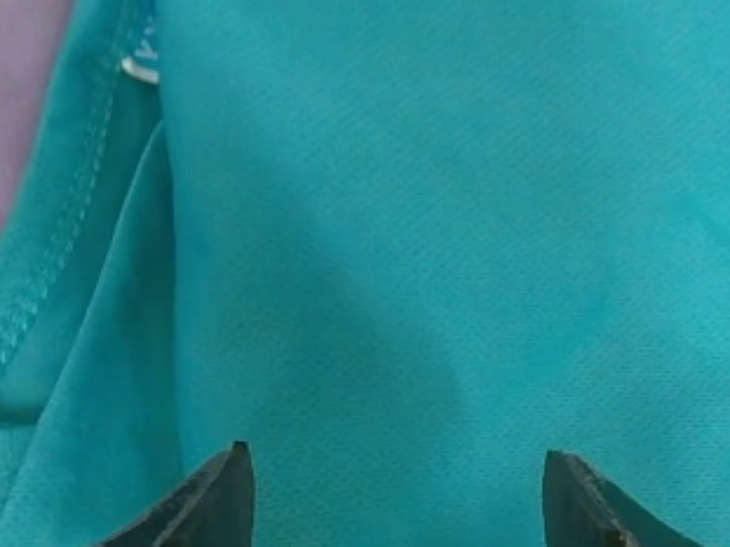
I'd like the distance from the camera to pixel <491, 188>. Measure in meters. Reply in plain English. The z-distance from the camera to pixel <491, 188> is 0.179m.
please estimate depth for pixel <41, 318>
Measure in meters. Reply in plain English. In this image, the depth of pixel <41, 318> is roughly 0.175m.
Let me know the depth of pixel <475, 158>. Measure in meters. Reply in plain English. The camera is separated from pixel <475, 158> by 0.178m.
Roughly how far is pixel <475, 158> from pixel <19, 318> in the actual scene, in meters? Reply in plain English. The estimated distance from pixel <19, 318> to pixel <475, 158> is 0.091m.
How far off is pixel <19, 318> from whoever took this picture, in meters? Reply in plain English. The camera is separated from pixel <19, 318> by 0.174m.
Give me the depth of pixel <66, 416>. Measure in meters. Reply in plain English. The z-distance from the camera to pixel <66, 416> is 0.166m.
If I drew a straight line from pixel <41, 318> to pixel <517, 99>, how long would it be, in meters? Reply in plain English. Pixel <41, 318> and pixel <517, 99> sit about 0.100m from each other.
